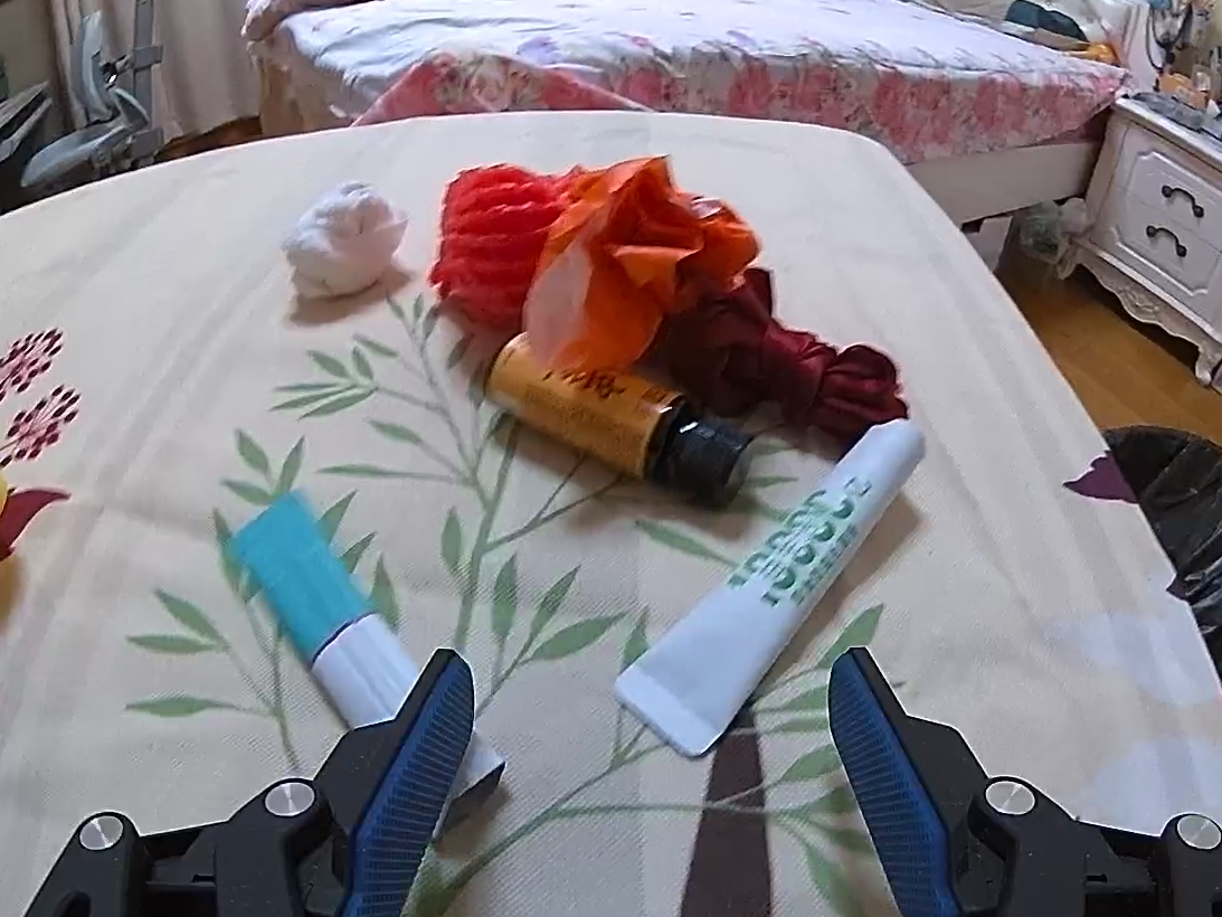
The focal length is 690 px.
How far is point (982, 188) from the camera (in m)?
1.160
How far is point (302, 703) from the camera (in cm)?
12.9
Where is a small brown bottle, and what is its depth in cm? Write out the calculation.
Pixel: (628, 422)
Edges: (602, 460), (636, 376)
Span in pixels = sqrt((636 - 602)^2 + (460 - 376)^2) = 91 px
True span ≈ 2.2 cm
Distance = focal length * true span / span in pixels = 690 * 2.2 / 91 = 16.7 cm
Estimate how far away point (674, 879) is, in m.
0.111
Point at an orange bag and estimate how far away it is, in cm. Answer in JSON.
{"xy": [635, 245], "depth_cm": 15.5}
